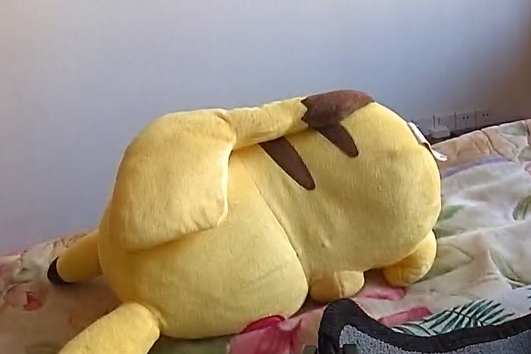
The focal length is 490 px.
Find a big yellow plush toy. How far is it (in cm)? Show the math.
Position in the image: (235, 216)
Opposite edges: (161, 117), (244, 328)
Apparent size = sqrt((244 - 161)**2 + (328 - 117)**2) = 227 px
Actual size ~ 22.6 cm
Distance from the camera = focal length * actual size / apparent size = 490 * 22.6 / 227 = 48.8 cm
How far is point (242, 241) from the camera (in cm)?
46.7
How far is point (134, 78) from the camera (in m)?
1.292
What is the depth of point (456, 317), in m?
0.450
